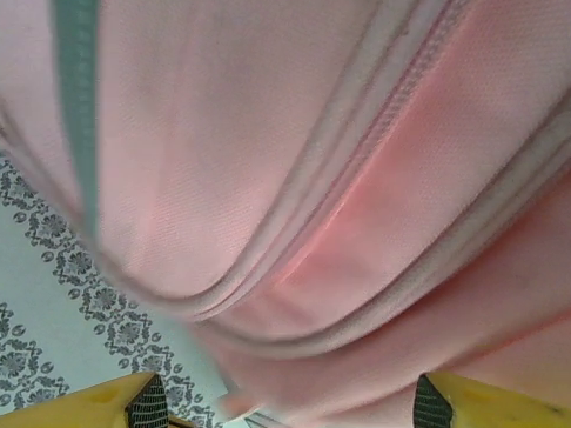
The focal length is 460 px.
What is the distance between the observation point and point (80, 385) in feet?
1.986

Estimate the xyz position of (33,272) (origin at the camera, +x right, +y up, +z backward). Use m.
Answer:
(-0.322, -0.074, -0.588)

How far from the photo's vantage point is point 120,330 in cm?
64.3

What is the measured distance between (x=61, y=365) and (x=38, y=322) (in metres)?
0.063

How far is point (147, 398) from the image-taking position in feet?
0.269

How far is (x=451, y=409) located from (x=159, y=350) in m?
0.655

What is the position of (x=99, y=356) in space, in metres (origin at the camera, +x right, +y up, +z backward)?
(-0.253, -0.194, -0.623)

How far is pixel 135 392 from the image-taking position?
0.261ft

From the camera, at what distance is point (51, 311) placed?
1.954 ft

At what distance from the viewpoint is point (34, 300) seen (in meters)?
0.585

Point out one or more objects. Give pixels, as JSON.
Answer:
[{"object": "bag", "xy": [382, 109]}]

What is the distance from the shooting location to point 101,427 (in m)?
0.068

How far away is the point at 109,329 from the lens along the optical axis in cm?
63.5

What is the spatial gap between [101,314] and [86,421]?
2.009ft
